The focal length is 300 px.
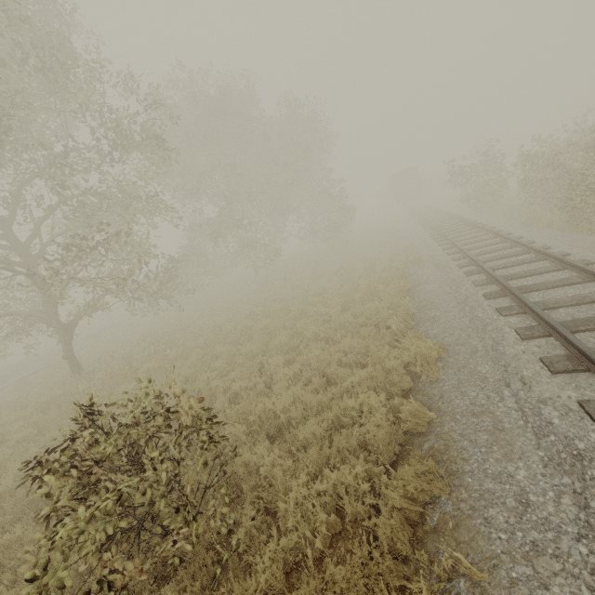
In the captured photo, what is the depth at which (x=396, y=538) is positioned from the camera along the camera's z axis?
3.24 metres

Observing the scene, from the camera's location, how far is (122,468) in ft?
12.0

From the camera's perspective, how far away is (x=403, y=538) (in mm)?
3209

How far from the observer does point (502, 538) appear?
2.72 metres

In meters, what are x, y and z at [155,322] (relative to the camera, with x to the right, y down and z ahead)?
(-9.13, 1.59, 19.16)

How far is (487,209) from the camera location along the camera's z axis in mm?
20781

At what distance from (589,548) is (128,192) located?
44.8 feet

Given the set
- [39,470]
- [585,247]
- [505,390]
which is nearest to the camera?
[39,470]

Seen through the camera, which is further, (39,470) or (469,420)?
(469,420)

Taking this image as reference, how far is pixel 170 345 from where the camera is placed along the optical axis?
483 inches

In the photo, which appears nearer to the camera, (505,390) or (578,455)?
(578,455)

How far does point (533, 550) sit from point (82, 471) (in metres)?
4.31

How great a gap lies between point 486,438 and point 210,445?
3.67 metres

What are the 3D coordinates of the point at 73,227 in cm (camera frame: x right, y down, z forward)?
(-1001, -314, 1331)

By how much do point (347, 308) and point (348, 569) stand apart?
8.71 metres

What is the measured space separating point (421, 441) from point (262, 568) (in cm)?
262

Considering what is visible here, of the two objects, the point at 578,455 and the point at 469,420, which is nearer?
the point at 578,455

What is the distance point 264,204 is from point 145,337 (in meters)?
11.1

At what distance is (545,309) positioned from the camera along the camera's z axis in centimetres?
580

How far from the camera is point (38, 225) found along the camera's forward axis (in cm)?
1152

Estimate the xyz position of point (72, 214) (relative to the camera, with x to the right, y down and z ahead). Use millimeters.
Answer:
(-8107, -3004, 10742)

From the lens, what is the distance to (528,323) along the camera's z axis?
5551 mm

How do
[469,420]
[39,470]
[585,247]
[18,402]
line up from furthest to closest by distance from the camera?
1. [18,402]
2. [585,247]
3. [469,420]
4. [39,470]
